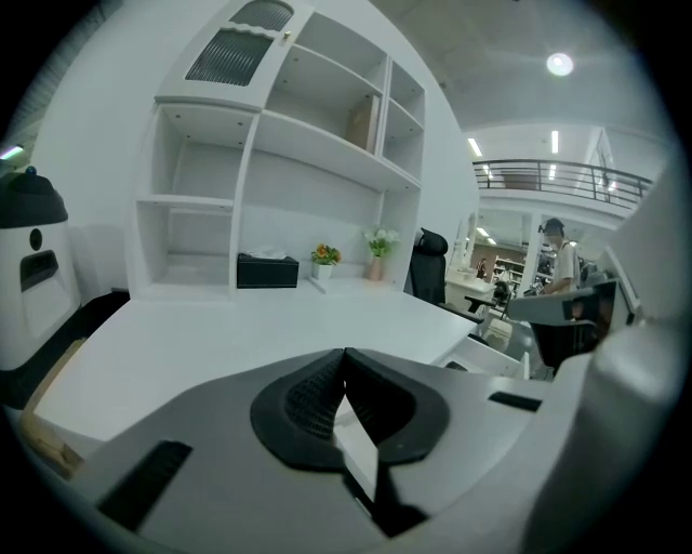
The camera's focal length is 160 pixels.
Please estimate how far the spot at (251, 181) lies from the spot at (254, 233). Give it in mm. Close to 204 millimetres.
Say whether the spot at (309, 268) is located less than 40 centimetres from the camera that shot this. No
